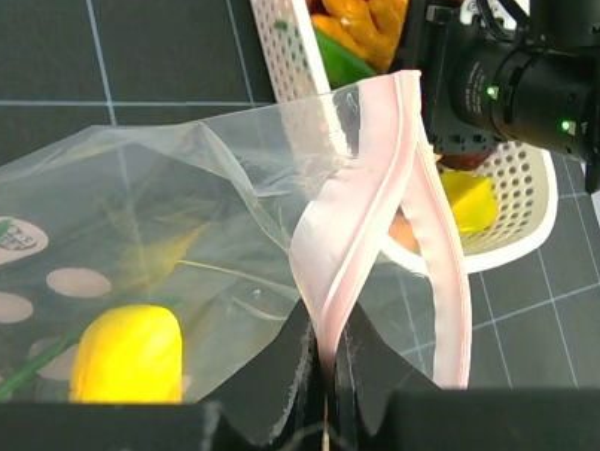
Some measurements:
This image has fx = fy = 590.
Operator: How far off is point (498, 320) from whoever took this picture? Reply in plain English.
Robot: The distance between the lens and point (498, 320) is 0.546 m.
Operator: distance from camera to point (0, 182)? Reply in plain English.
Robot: From where the picture was taken, point (0, 182) is about 0.335 m away.
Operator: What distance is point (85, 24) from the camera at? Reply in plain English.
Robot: Point (85, 24) has a depth from the camera of 0.398 m.
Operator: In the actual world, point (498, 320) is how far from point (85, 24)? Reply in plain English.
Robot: Straight-line distance, point (498, 320) to point (85, 24): 0.426 m.
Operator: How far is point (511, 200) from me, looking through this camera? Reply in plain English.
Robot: The camera's distance to point (511, 200) comes out to 0.506 m.
